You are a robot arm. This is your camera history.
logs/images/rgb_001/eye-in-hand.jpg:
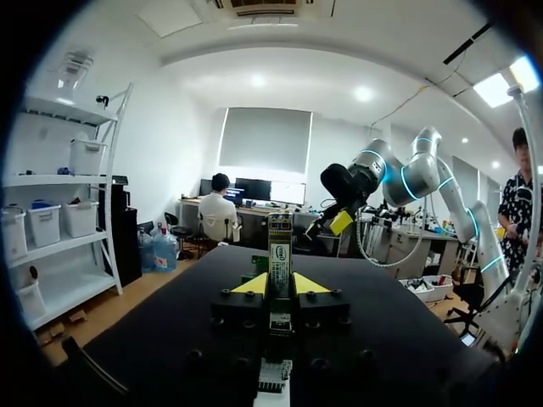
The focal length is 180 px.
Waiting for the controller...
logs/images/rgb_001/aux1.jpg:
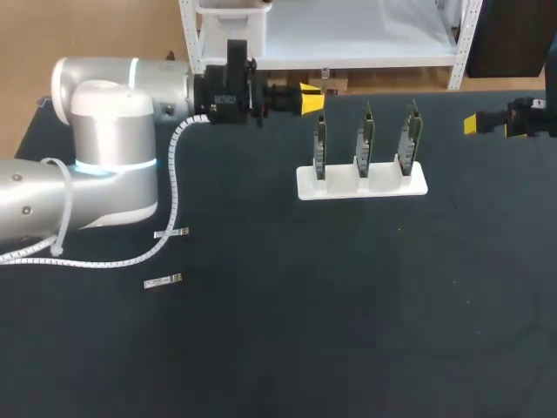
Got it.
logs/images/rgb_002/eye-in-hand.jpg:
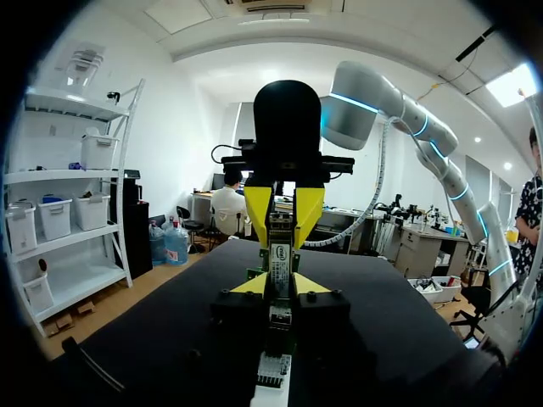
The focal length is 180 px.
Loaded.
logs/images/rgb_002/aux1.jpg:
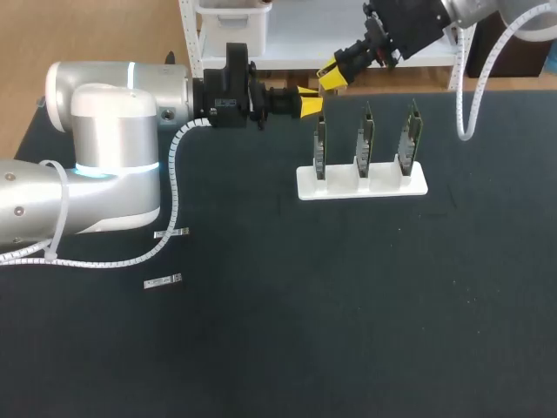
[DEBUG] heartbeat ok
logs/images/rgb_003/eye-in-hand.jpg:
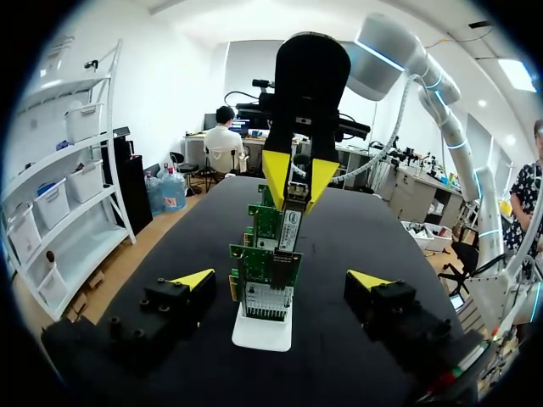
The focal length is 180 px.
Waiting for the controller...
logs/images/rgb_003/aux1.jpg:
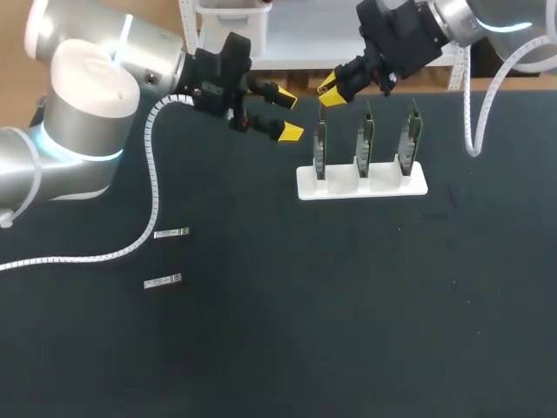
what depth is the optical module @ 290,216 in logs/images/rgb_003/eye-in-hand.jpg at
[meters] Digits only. 0.13
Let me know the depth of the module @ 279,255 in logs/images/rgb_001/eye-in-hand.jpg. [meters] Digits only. 0.12
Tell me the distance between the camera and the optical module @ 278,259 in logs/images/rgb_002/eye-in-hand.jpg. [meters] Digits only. 0.11
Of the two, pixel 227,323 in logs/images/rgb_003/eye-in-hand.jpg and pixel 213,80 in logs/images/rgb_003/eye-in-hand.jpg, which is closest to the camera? pixel 227,323 in logs/images/rgb_003/eye-in-hand.jpg
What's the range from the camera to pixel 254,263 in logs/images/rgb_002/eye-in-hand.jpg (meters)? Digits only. 0.54
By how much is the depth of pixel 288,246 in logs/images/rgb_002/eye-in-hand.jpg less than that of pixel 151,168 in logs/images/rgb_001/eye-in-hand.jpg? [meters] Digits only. 1.78
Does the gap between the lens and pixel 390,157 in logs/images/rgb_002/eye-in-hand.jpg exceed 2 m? yes
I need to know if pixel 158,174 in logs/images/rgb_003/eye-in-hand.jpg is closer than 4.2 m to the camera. yes
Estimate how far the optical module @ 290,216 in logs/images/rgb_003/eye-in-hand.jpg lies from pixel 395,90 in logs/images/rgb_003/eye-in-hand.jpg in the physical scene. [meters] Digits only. 3.56
